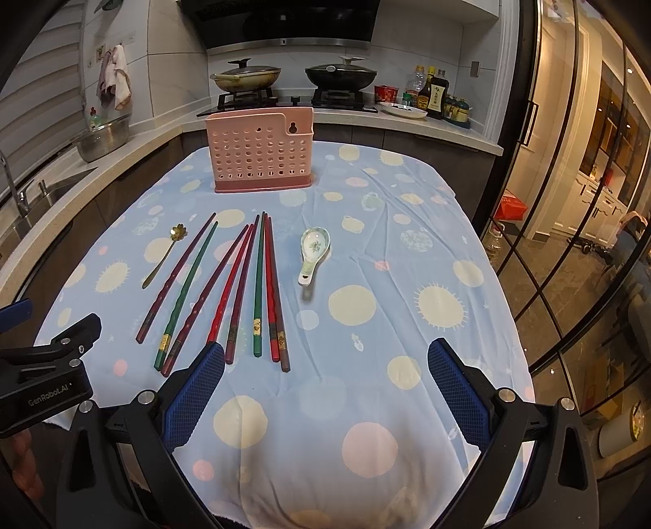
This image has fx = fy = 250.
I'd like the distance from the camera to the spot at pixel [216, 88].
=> roughly 1086 mm
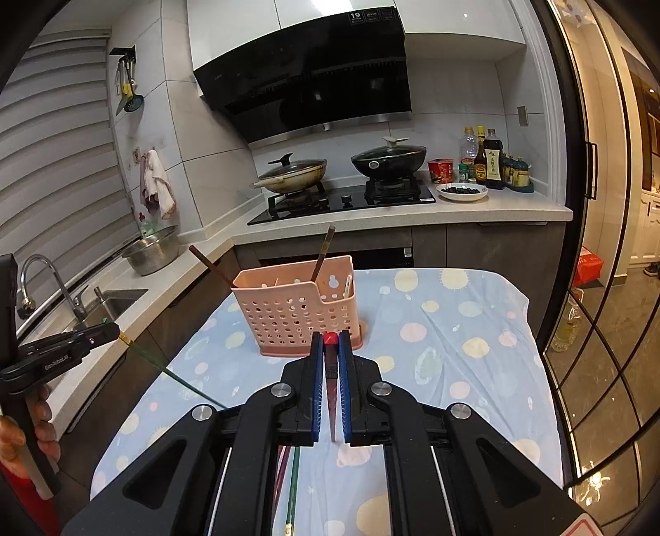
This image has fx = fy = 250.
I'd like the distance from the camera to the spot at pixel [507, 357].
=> roughly 318 mm
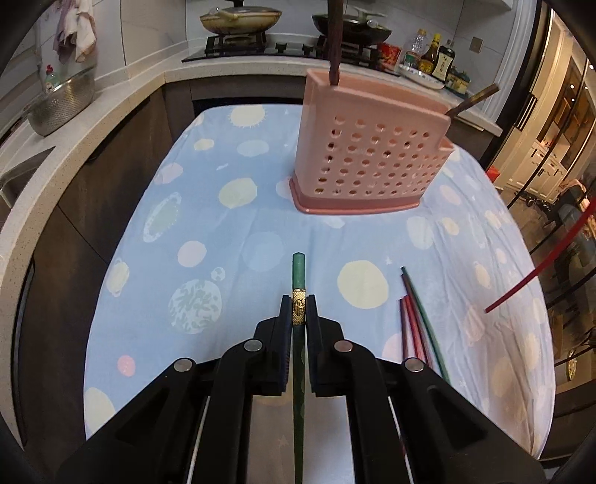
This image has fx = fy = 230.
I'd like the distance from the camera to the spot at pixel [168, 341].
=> roughly 160 mm
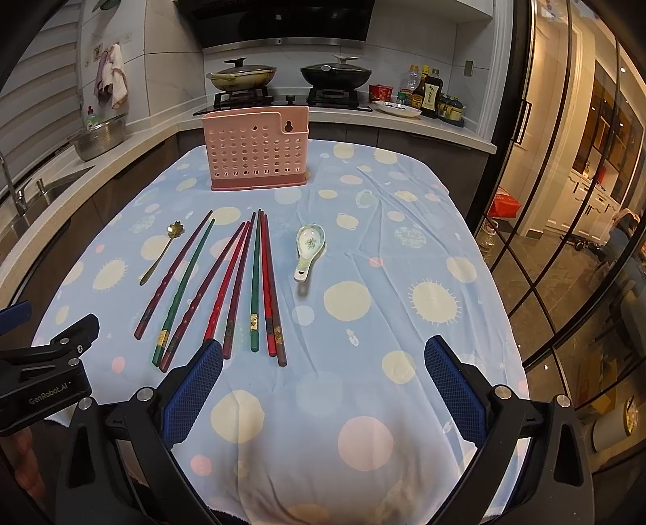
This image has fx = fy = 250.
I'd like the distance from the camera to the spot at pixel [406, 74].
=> roughly 1035 mm
